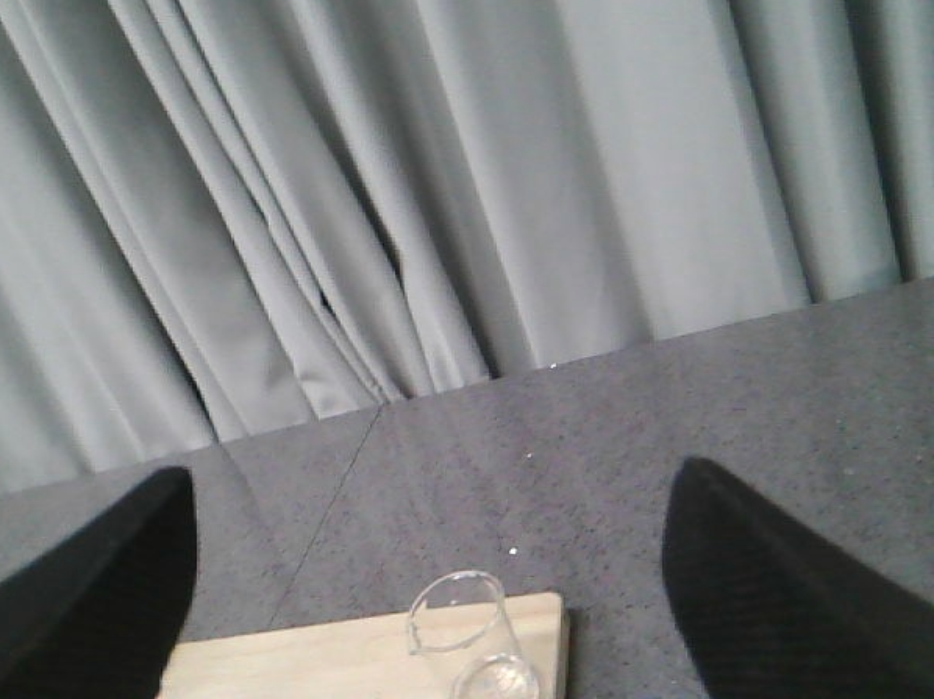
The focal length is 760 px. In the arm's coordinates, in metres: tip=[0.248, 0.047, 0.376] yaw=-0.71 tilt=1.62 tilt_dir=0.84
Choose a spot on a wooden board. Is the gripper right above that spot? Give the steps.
Wooden board: at (345, 659)
Spot straight below the gripper: below the picture
Gap right in the picture ~ -0.153 m
Gap up in the picture ~ 0.267 m
Picture right, in the arm's axes = (cos(yaw), sin(yaw)) = (cos(-0.71), sin(-0.71)) = (0.758, -0.652)
Picture up, in the arm's axes = (-sin(yaw), cos(yaw)) = (0.652, 0.758)
Move = gap right * picture right + gap up * picture up = -0.153 * (0.758, -0.652) + 0.267 * (0.652, 0.758) = (0.058, 0.302) m
Goal = tip + move = (0.248, 0.047) + (0.058, 0.302) = (0.306, 0.349) m
Distance to move = sqrt(0.058**2 + 0.302**2) = 0.308 m
Lined up (within 0.02 m)? 0.308 >= 0.02, so no
